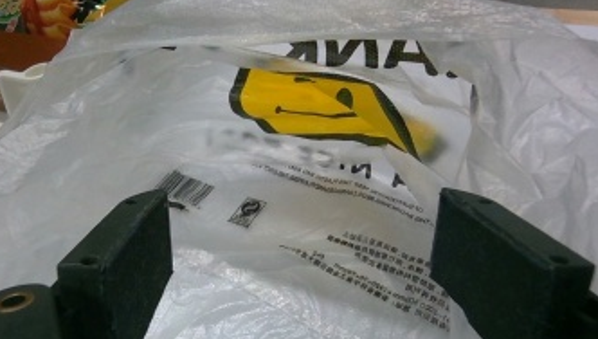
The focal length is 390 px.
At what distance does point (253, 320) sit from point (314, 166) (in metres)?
0.11

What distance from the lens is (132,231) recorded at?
0.08 meters

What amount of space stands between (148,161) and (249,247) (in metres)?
0.10

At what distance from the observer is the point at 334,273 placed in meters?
0.20

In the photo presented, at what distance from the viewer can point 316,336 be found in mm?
173

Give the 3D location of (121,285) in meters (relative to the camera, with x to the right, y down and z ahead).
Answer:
(-0.035, 0.023, 0.073)

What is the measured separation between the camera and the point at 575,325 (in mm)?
73

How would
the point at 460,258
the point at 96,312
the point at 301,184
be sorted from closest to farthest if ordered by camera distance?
the point at 96,312 → the point at 460,258 → the point at 301,184

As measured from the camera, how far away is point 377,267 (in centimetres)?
19.7

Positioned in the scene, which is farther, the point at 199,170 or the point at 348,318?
the point at 199,170

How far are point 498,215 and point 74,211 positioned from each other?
22.9 centimetres

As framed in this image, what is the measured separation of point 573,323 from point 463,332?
0.349ft

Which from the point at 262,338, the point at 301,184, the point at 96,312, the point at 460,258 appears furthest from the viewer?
the point at 301,184

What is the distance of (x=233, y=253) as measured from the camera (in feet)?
0.69

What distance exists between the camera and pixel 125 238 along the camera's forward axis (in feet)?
0.25

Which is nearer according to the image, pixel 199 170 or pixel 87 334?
pixel 87 334

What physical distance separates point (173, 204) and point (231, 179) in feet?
0.13

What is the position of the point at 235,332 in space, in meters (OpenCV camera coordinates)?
(-0.030, 0.075, 0.175)

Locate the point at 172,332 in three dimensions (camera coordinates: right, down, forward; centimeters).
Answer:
(-6.0, 7.7, 17.7)

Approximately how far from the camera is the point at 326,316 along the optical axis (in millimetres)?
179

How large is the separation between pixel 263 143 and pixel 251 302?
0.11 m

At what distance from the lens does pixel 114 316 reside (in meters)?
0.07

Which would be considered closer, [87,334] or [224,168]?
[87,334]
